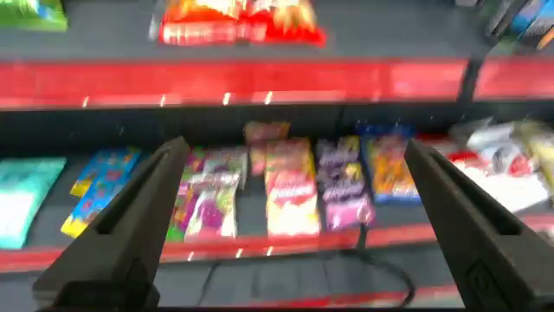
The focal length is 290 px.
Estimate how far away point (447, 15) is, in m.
0.376
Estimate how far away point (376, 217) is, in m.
0.639
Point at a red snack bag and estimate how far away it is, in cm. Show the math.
Position in the image: (281, 18)
Opposite edges: (248, 22), (316, 22)
Span in pixels = 316 - 248 = 68 px
True span ≈ 7.1 cm
Distance from the camera = focal length · true span / span in pixels = 290 · 7.1 / 68 = 30.3 cm
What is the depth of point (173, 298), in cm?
85.9
